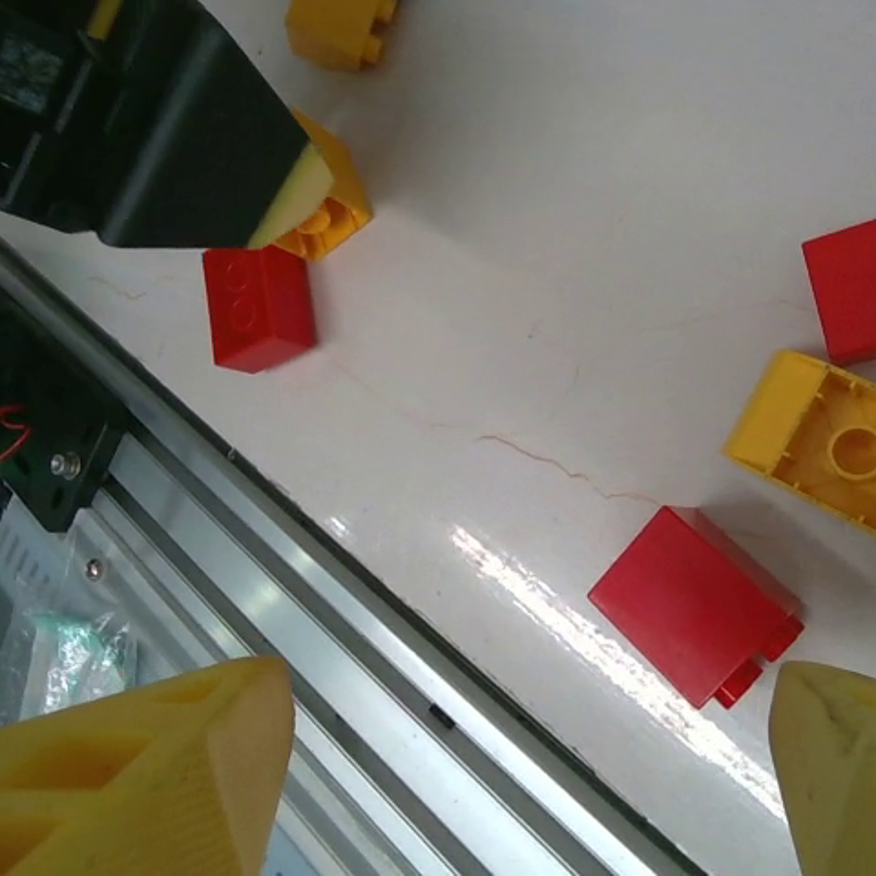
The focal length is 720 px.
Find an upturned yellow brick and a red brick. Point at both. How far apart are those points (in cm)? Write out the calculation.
Upturned yellow brick: pixel (873, 457), depth ≈ 16.7 cm
Red brick: pixel (690, 603), depth ≈ 17.1 cm
Difference in the image plane ≈ 5.5 cm
Depth difference = 17.1 - 16.7 = 0.4 cm
Distance = sqrt(difference in the image plane^2 + depth difference^2) = sqrt(5.5^2 + 0.4^2) = 5.5 cm
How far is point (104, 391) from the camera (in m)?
0.33
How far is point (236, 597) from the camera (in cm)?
28.5
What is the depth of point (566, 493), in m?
0.22
